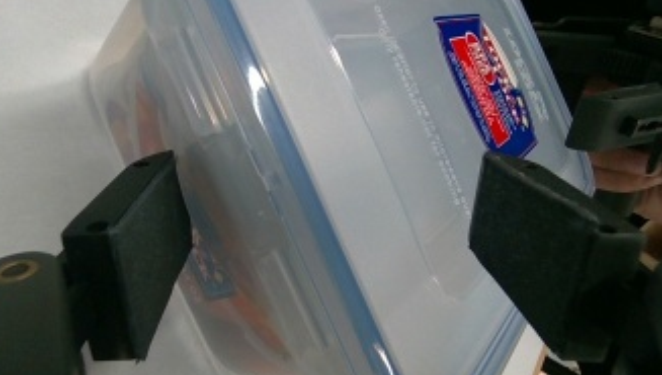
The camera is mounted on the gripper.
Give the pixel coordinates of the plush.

I don't see the plush anywhere in the frame.

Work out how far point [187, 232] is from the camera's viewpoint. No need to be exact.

0.09 meters, roughly.

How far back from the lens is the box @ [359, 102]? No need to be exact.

That's 0.10 meters.

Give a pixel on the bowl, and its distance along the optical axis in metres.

I can't spot any bowl.

